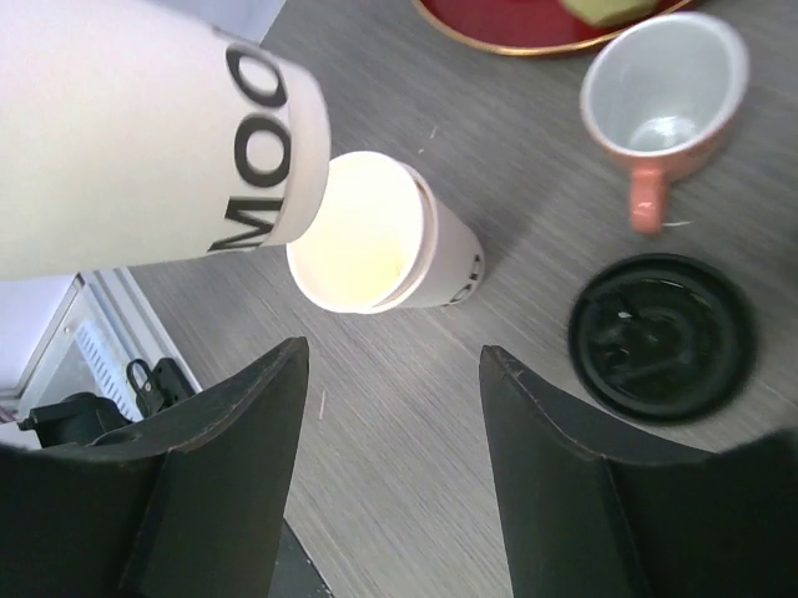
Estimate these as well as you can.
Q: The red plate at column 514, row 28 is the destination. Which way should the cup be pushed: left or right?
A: right
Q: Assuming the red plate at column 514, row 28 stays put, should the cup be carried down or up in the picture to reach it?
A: up
